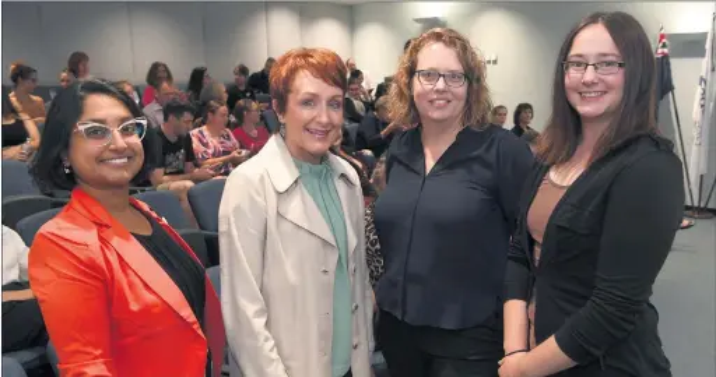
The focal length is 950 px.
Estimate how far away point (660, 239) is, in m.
2.35
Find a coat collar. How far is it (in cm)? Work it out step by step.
Location: (302, 198)
Edges: (262, 150), (357, 236)
Apparent span = √((357 − 262)² + (236 − 150)²) = 128 px
Real span ≈ 36.3 cm
Depth = focal length × real span / apparent span = 950 × 36.3 / 128 = 269.4 cm
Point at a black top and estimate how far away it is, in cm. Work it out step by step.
Location: (449, 226)
Edges: (424, 324), (473, 129)
Apparent span = √((473 − 424)² + (324 − 129)²) = 201 px
Real span ≈ 60.1 cm
Depth = focal length × real span / apparent span = 950 × 60.1 / 201 = 284.1 cm
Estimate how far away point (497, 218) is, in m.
2.81
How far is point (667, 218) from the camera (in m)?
2.34
